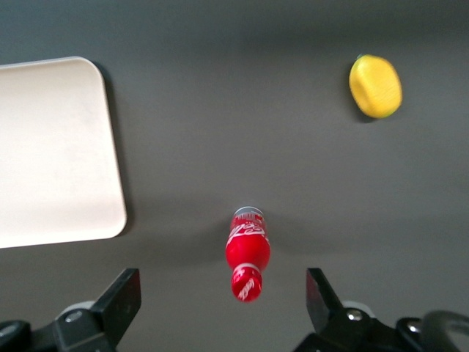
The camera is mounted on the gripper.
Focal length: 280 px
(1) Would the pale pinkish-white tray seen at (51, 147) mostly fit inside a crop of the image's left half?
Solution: yes
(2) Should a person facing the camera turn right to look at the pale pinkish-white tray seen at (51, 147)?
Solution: yes
